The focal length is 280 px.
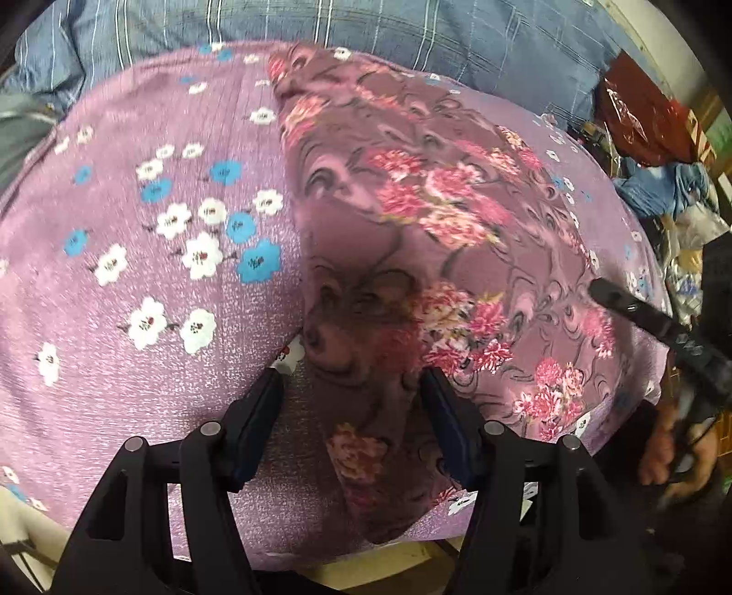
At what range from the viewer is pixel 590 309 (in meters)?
0.150

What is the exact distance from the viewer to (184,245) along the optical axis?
132 millimetres

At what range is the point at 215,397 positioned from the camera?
109mm

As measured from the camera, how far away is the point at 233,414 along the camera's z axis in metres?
0.080

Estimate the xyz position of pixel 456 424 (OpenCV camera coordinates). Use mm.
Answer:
(32, 38, 78)

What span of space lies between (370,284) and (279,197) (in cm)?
9.0

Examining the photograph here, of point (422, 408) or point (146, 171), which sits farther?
point (146, 171)

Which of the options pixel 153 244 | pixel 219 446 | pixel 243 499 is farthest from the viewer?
pixel 153 244

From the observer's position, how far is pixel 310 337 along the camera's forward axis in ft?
0.359

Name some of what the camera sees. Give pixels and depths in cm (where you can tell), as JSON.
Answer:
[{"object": "purple floral sheet", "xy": [137, 229], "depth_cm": 12.9}, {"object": "red plastic bag", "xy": [641, 119]}]

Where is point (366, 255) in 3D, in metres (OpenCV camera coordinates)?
(0.005, -0.020, 0.118)

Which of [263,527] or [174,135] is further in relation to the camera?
[174,135]

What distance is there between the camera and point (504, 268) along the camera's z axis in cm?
13.4

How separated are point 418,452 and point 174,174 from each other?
21.8cm

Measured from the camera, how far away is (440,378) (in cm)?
10.2

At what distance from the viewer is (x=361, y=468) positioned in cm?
9.6

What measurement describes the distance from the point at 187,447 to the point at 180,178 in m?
0.168

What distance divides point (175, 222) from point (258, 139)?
9.2 centimetres
